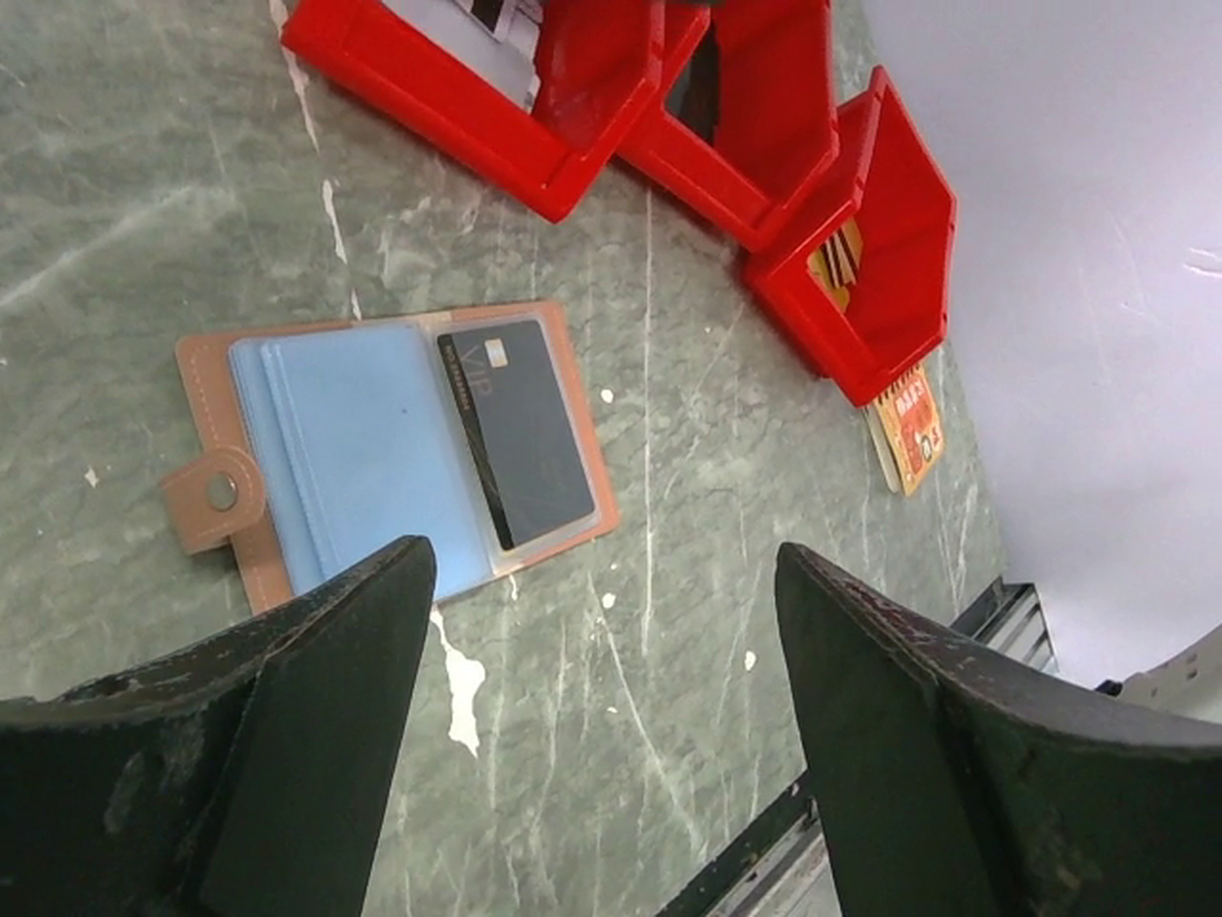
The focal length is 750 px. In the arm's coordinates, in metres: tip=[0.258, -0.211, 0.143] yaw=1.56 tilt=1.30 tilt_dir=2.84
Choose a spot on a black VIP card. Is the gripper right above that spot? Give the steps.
Black VIP card: pixel (499, 363)
Where the gripper would land: (322, 609)
Offset right in the picture ≈ 0.055 m
Offset up in the picture ≈ 0.101 m
Picture right, in the arm's axes = (cos(yaw), sin(yaw)) = (cos(1.56), sin(1.56)) = (0.011, 1.000)
Picture up, in the arm's axes = (-sin(yaw), cos(yaw)) = (-1.000, 0.011)
Move = offset right * picture right + offset up * picture up = 0.055 * (0.011, 1.000) + 0.101 * (-1.000, 0.011) = (-0.100, 0.056) m
Goal = tip + move = (0.258, -0.211) + (-0.100, 0.056) = (0.158, -0.155) m
Length of the move = sqrt((-0.100)^2 + 0.056^2) = 0.115 m
Lined up (within 0.02 m)? 0.115 >= 0.02, so no
